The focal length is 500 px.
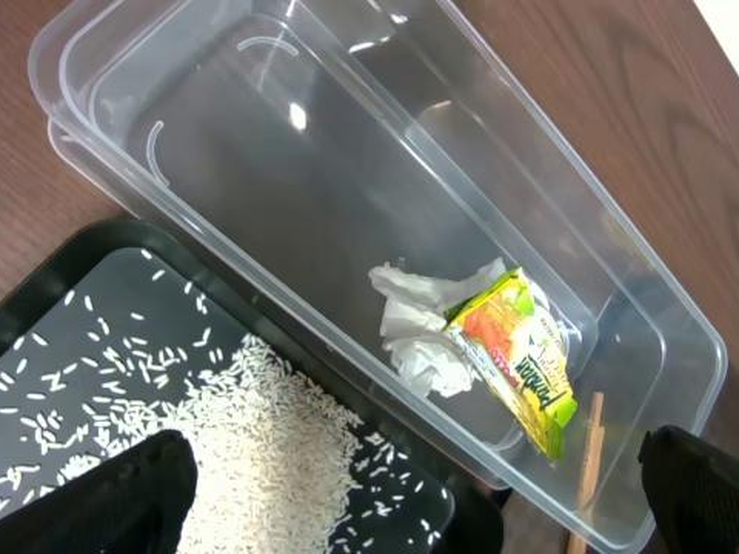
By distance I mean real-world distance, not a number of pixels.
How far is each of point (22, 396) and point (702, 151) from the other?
502 mm

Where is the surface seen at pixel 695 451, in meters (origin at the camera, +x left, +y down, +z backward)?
(-0.052, 0.028, -0.075)

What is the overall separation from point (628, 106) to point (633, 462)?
0.27 metres

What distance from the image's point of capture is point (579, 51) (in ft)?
1.17

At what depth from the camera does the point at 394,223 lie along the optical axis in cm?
29.5

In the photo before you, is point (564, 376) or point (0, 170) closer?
point (0, 170)

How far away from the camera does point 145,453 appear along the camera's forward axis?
8.5 cm

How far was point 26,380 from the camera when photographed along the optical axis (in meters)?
0.23

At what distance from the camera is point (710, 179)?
0.41m

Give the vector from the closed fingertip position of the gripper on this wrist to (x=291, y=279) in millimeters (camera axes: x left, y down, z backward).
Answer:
(49, -33, -178)

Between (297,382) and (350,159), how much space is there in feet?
0.42

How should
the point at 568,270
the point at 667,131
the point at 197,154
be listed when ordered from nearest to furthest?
the point at 197,154
the point at 568,270
the point at 667,131

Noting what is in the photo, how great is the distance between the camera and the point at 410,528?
300 mm

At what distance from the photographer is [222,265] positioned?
26.1cm

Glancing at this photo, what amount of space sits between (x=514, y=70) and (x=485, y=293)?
177 millimetres

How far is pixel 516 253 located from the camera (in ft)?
1.06

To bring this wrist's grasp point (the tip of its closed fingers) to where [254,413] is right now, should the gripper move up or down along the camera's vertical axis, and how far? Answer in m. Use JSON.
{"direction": "down", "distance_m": 0.037}

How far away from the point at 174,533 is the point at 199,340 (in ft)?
0.57

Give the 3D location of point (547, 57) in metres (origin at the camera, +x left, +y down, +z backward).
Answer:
(-0.127, -0.157, -0.346)

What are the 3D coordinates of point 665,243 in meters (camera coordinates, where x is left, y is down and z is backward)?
(-0.244, -0.027, -0.390)

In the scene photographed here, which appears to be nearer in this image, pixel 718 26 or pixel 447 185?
pixel 447 185

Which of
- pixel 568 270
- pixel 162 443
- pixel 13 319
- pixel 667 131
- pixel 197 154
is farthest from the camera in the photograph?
pixel 667 131

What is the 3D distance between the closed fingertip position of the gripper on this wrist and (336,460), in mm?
202

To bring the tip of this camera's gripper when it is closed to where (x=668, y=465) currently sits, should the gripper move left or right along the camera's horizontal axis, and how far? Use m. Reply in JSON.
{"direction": "right", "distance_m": 0.045}

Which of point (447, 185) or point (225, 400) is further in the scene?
point (447, 185)

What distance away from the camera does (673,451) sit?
8.2cm

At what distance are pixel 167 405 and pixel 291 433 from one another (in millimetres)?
64
